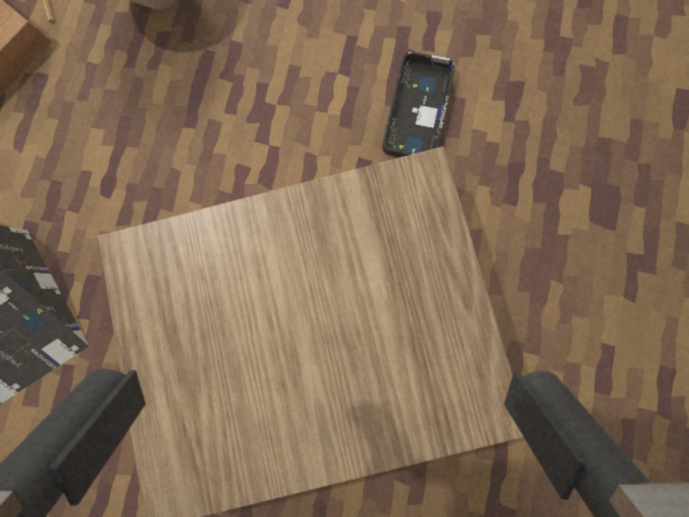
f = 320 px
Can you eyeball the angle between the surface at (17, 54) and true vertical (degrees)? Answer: 0 degrees.
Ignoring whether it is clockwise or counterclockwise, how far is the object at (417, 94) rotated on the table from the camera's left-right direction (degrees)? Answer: 77 degrees.
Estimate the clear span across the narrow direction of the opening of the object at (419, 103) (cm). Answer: 4 cm.
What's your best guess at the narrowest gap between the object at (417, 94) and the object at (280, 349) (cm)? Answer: 1 cm.
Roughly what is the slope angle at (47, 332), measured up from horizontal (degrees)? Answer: 27 degrees.
